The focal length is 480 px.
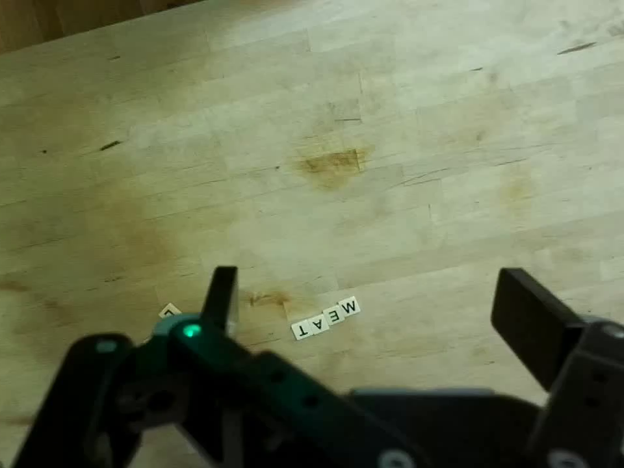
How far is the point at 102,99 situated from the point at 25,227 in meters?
0.160

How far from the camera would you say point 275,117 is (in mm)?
455

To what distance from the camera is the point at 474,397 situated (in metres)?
0.098

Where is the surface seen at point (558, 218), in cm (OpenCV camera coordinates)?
(24.0, -1.5, 48.9)

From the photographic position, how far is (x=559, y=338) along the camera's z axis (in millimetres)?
131

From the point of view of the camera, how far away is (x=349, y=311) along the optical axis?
19.86 inches

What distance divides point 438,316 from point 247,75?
312 mm

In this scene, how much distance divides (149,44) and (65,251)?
0.228m

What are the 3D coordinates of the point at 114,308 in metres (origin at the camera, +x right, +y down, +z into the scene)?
(-0.213, 0.081, 0.500)

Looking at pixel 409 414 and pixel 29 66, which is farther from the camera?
pixel 29 66

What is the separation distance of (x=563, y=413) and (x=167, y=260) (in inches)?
17.64

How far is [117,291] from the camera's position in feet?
1.625

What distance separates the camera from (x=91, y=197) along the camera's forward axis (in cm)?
46.9

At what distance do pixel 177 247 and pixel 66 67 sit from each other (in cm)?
20.1

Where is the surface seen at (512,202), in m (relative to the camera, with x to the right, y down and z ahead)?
(0.194, -0.031, 0.484)

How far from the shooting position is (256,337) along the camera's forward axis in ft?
1.681

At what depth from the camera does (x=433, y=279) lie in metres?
0.502

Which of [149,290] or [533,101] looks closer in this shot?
[533,101]

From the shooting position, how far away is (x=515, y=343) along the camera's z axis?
152 mm

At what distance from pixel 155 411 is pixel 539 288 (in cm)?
11.1
